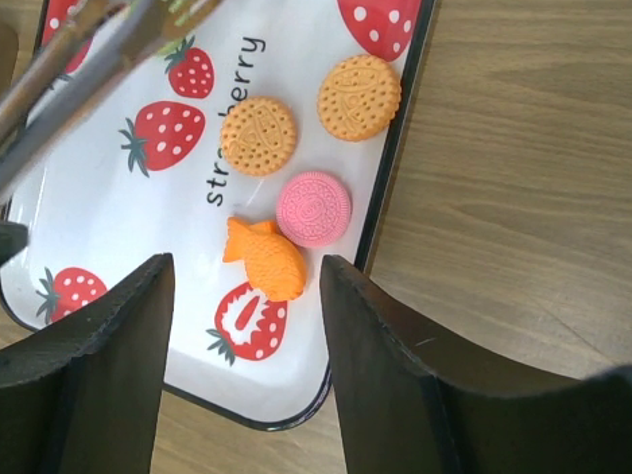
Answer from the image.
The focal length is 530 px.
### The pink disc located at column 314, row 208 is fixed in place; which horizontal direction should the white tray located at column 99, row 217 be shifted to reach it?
right

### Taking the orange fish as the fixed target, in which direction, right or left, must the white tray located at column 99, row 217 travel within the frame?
right

